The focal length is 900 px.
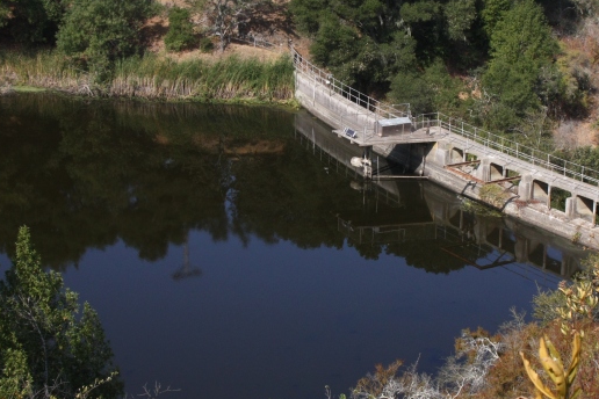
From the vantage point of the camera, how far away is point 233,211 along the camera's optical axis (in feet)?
110

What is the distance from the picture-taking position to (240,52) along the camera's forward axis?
47.8m

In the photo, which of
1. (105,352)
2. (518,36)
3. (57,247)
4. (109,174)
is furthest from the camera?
(518,36)

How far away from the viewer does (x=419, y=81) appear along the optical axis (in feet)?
132

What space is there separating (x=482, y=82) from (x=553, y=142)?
19.3ft

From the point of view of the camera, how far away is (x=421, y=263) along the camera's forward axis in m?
30.0

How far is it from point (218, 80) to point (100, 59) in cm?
604

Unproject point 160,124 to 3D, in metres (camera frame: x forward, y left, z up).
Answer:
(42.94, 6.57, 3.56)

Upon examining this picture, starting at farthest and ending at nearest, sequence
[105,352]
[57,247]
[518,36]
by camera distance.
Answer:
[518,36] → [57,247] → [105,352]

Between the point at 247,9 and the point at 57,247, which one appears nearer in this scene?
the point at 57,247

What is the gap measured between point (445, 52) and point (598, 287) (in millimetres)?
27148

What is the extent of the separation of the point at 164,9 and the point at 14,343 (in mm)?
36921

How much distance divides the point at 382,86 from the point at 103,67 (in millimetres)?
14214

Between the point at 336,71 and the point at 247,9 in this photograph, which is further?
the point at 247,9

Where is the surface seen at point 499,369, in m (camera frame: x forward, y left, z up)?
(17.81, -3.97, -3.37)

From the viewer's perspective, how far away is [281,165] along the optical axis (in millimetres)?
38183

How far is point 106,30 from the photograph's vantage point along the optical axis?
4591cm

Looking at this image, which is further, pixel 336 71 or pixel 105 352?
pixel 336 71

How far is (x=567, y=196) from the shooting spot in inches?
1300

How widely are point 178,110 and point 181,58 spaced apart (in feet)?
13.6

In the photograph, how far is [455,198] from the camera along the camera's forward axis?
34756 millimetres

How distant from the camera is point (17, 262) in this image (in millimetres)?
17179

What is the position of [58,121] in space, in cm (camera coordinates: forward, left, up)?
(4266, 1130, 368)
